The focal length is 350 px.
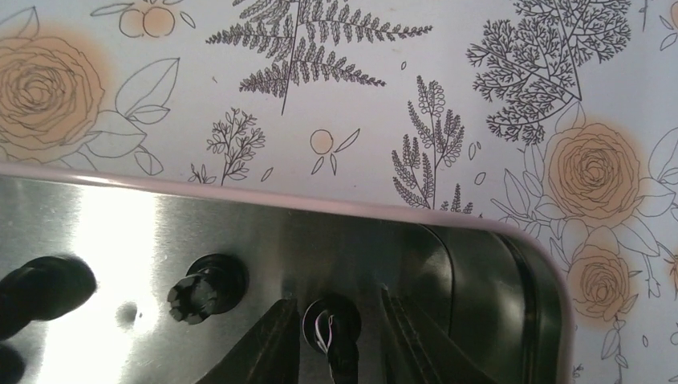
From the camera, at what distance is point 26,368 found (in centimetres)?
9.8

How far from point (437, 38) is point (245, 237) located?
9.7cm

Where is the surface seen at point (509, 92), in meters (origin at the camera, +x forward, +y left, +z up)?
(0.127, -0.064, 0.037)

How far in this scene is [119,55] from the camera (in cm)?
11.2

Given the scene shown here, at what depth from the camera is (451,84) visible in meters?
0.125

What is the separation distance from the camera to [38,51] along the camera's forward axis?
109mm

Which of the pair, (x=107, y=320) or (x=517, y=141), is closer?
(x=107, y=320)

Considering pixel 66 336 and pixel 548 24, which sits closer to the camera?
pixel 66 336

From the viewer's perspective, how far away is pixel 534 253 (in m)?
0.067

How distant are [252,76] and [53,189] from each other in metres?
0.069

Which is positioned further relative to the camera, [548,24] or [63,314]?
[548,24]

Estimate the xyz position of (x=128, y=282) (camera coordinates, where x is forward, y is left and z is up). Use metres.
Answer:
(0.103, 0.064, -0.027)

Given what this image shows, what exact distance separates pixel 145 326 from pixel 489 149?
0.421 feet

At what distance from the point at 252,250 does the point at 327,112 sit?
0.171 feet

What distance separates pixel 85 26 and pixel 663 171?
21.5 centimetres

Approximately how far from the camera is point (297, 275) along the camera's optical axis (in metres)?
0.109

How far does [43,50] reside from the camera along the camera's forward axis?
0.358 ft

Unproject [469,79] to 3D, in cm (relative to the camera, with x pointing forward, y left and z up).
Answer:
(12.6, -4.8, 4.1)

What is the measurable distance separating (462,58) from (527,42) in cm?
2.7

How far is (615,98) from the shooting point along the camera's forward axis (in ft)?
0.435

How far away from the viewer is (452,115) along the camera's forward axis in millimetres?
124
